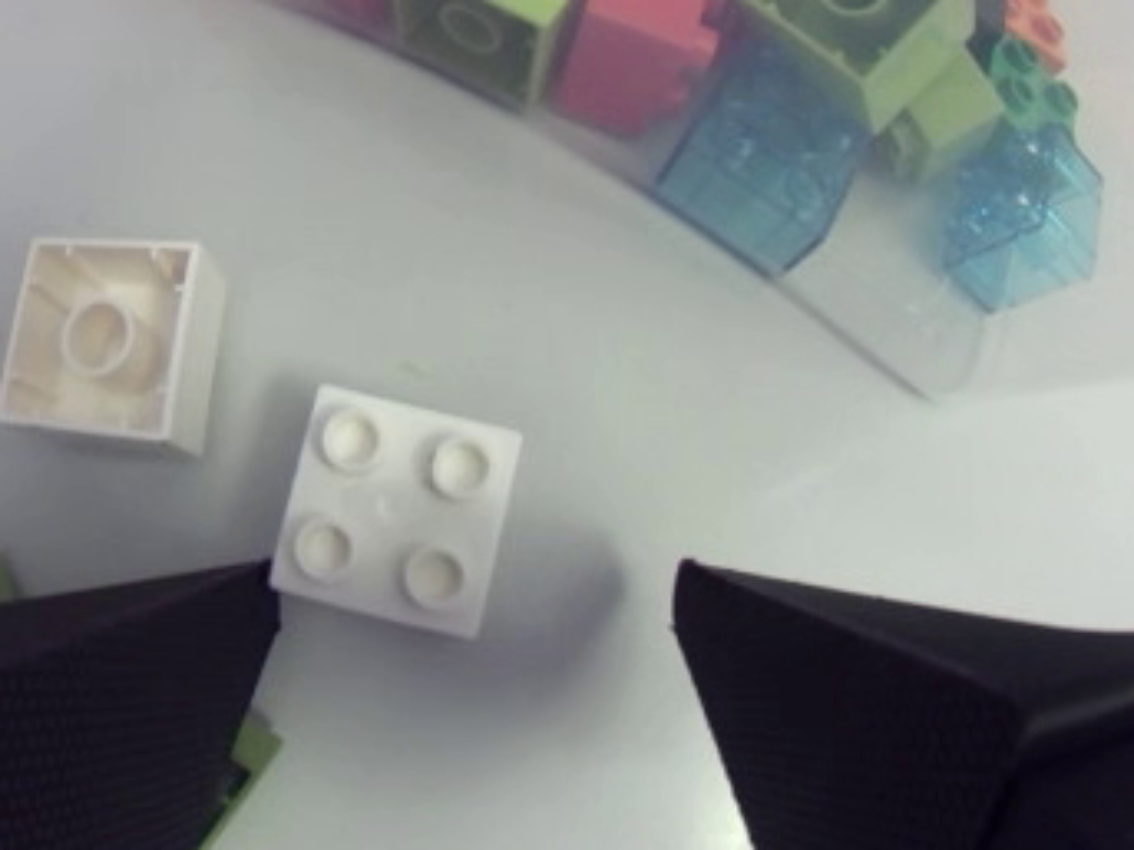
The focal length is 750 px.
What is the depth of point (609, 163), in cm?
13.7
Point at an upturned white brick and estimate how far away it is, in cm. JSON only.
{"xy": [110, 342], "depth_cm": 10.8}
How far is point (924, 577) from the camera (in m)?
0.13
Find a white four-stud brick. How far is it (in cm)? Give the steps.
Position in the image: (401, 507)
Edge pixels: (293, 486), (502, 539)
Size in pixels = sqrt((502 - 293)^2 + (539 - 486)^2) = 216 px
Real size ≈ 3.1 cm
Distance from the camera = focal length * real size / size in pixels = 750 * 3.1 / 216 = 10.8 cm
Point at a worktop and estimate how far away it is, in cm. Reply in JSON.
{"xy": [848, 540], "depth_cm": 13.1}
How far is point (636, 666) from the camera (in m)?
0.12
